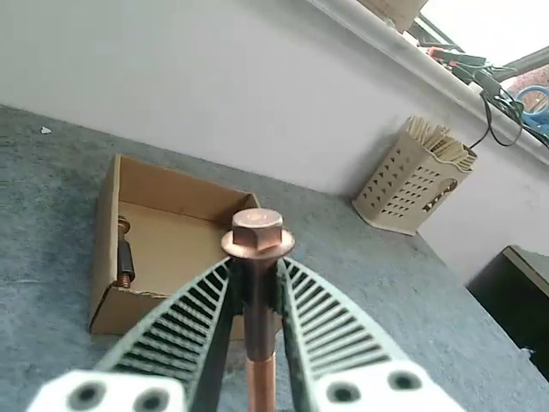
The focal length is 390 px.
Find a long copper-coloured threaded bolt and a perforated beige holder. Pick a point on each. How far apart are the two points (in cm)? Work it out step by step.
Long copper-coloured threaded bolt: at (258, 240), depth ≈ 10.3 cm
Perforated beige holder: at (410, 184), depth ≈ 71.4 cm
Difference across the image ≈ 26.0 cm
Depth difference = 71.4 - 10.3 = 61.1 cm
Total distance = sqrt(difference across the image^2 + depth difference^2) = sqrt(26.0^2 + 61.1^2) = 66.4 cm
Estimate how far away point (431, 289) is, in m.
0.65
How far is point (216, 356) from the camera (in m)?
0.10
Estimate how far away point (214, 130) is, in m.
0.54
